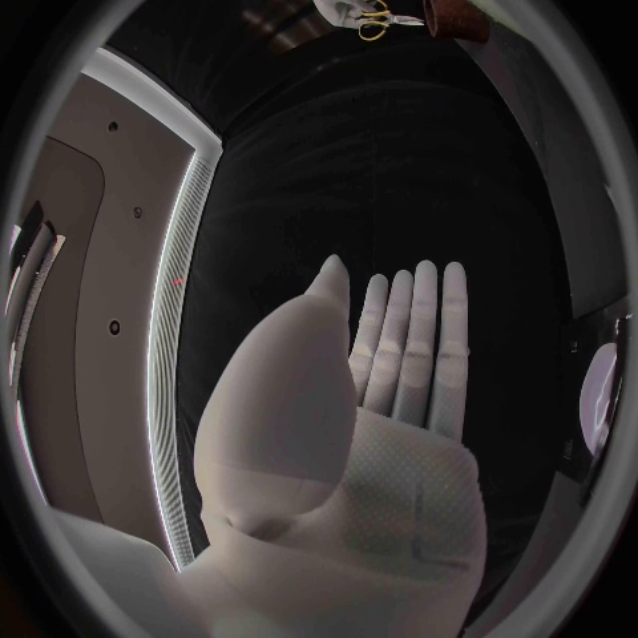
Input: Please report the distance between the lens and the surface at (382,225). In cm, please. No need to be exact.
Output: about 50 cm
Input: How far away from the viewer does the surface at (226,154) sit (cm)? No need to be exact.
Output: about 105 cm
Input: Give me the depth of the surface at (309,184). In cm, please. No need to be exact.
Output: about 64 cm
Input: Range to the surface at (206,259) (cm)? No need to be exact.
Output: about 96 cm
